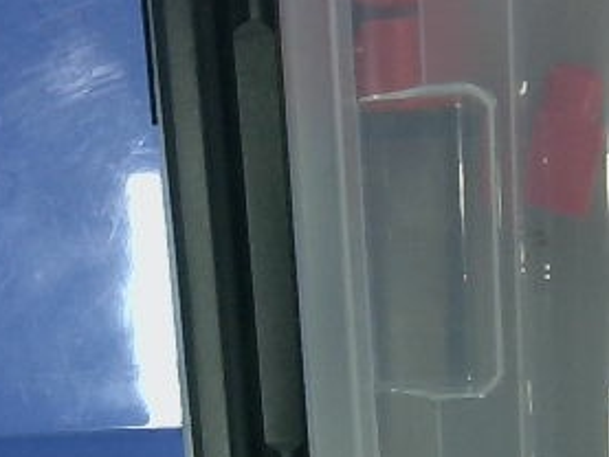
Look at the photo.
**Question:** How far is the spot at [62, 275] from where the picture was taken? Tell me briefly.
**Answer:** The spot at [62, 275] sits about 18 in away.

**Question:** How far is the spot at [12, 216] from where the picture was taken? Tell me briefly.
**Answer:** The spot at [12, 216] sits about 18 in away.

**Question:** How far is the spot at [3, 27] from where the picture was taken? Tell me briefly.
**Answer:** The spot at [3, 27] sits about 18 in away.

